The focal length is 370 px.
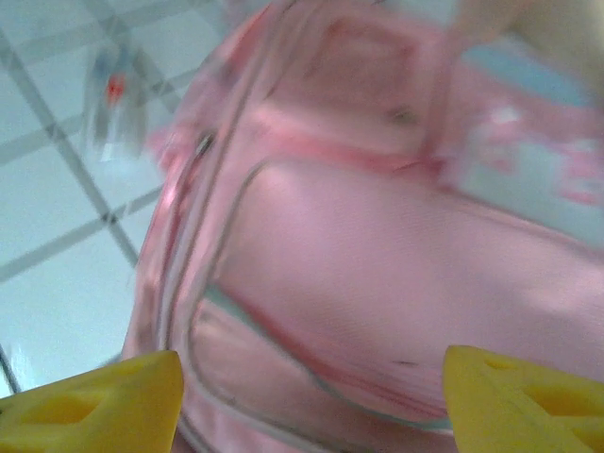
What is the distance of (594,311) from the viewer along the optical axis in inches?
7.75

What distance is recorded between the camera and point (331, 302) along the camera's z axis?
19.0 centimetres

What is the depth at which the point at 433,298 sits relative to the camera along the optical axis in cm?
19.2

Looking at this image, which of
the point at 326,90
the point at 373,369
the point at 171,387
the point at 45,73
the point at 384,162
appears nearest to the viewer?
the point at 171,387

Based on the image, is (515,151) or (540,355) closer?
(540,355)

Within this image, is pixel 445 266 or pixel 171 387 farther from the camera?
pixel 445 266

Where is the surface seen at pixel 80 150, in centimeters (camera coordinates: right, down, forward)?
(-18.8, -6.8, 31.4)

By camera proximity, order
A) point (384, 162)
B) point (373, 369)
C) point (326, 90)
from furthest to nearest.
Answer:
point (326, 90)
point (384, 162)
point (373, 369)

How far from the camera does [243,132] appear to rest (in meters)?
0.225

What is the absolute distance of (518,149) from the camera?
24.5 centimetres

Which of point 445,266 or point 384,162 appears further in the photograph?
point 384,162

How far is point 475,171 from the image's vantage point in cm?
23.6

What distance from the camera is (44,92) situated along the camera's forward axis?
1.099ft

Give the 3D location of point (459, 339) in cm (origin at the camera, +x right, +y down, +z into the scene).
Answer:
(8.0, 5.5, 18.8)

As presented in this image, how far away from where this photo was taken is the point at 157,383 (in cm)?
8.1

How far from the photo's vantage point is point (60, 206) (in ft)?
0.953

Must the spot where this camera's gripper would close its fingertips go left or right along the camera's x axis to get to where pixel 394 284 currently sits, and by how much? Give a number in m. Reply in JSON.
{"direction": "right", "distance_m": 0.046}

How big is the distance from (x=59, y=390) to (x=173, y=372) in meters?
0.024

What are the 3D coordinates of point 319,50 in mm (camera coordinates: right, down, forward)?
(13, -137, 282)

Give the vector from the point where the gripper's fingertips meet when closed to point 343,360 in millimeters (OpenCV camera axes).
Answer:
(18, 29, 88)

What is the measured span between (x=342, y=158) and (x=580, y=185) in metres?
0.162

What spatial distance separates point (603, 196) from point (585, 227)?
0.032 metres

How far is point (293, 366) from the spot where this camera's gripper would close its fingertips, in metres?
0.091

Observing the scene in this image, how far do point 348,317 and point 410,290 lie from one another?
3.5cm

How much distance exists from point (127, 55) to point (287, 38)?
0.184 m

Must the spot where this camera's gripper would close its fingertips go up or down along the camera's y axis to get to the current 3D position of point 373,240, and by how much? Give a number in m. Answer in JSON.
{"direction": "up", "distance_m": 0.029}

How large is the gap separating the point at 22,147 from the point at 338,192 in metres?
0.276
